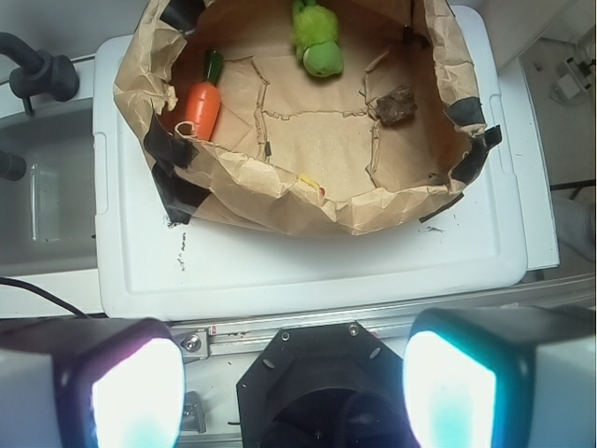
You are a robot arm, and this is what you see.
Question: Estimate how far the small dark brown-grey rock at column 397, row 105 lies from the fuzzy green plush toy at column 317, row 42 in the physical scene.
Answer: 9.3cm

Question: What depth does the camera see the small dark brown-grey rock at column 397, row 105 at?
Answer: 27.6cm

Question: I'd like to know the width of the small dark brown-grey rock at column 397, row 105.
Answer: 3.6cm

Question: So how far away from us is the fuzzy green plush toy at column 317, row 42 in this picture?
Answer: 27.2cm

